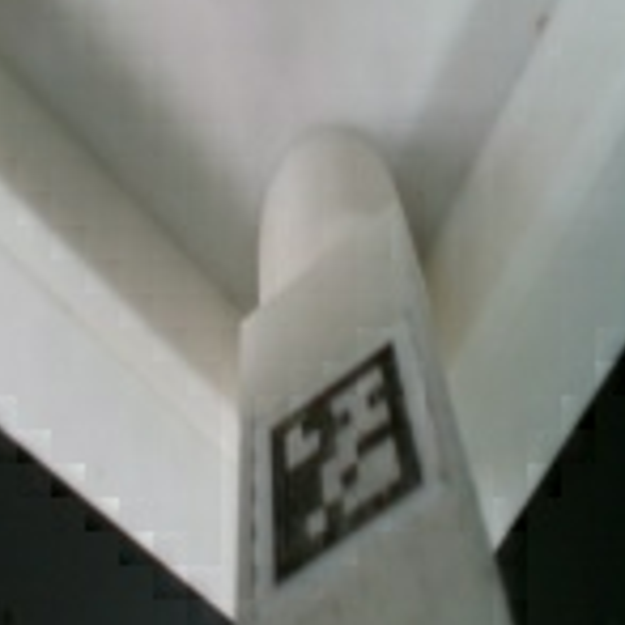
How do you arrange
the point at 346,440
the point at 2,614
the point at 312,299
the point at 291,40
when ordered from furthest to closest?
the point at 2,614 → the point at 291,40 → the point at 312,299 → the point at 346,440

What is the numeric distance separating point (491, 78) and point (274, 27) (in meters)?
0.05

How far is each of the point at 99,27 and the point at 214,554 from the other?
67mm

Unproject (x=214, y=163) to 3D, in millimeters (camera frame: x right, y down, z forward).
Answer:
(-22, -19, 147)

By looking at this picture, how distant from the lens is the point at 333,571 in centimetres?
8.5

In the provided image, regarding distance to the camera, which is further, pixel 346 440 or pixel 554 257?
pixel 554 257

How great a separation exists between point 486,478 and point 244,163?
0.06 meters

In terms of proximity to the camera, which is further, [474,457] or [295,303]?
[474,457]

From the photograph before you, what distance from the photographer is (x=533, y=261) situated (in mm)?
132

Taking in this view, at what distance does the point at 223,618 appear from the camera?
0.19 metres

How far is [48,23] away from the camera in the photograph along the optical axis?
0.14 meters

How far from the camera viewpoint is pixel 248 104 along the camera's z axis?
0.14 meters

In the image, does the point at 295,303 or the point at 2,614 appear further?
the point at 2,614

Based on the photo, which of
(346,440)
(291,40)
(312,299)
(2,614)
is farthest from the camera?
(2,614)

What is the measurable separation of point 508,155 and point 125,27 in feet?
0.26

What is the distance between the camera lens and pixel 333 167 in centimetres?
14.1

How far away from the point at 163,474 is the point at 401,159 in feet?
0.21

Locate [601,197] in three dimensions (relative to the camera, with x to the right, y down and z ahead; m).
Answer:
(0.053, -0.012, 0.129)

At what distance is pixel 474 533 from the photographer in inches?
3.14

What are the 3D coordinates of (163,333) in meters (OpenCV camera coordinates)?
(-0.029, 0.002, 0.129)

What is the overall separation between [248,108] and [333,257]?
0.112 ft

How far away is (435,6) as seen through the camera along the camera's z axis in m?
0.14

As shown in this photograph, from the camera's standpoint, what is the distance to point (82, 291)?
124 millimetres
